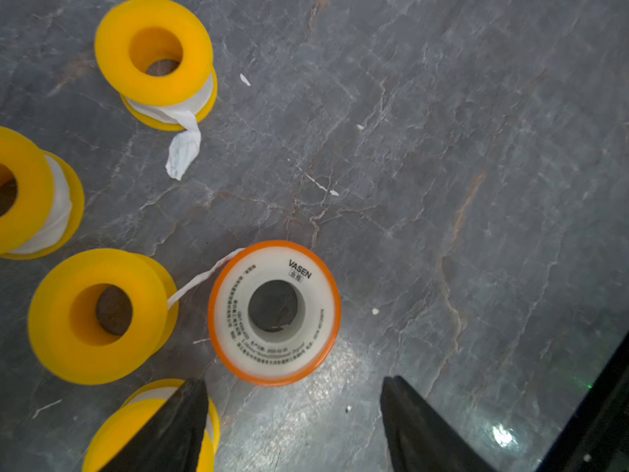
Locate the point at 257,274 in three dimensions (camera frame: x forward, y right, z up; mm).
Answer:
(138, -31, -19)

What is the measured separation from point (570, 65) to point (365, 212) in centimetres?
22.5

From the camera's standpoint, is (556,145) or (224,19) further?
(556,145)

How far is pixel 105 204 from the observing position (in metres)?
0.141

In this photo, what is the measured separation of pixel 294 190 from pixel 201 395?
118 mm

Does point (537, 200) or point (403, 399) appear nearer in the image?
point (403, 399)

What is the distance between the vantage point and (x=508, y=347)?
0.201 meters

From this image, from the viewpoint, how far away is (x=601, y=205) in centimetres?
23.5

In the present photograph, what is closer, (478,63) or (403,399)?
(403,399)

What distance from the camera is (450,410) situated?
0.184 metres

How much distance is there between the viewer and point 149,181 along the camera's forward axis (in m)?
0.148

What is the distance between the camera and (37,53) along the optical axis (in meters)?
0.139

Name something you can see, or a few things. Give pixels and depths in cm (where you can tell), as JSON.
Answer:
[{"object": "loose strand", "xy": [204, 277]}, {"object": "orange-rimmed roll", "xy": [273, 313], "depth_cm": 16.1}, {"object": "counter", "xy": [449, 163], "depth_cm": 20.3}]

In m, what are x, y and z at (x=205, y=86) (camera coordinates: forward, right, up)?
(0.144, -0.062, 0.078)

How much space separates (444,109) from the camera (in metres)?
0.207

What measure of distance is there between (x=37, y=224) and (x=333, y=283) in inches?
5.78

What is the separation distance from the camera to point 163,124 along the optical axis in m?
0.152

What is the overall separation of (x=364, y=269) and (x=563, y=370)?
6.74 inches
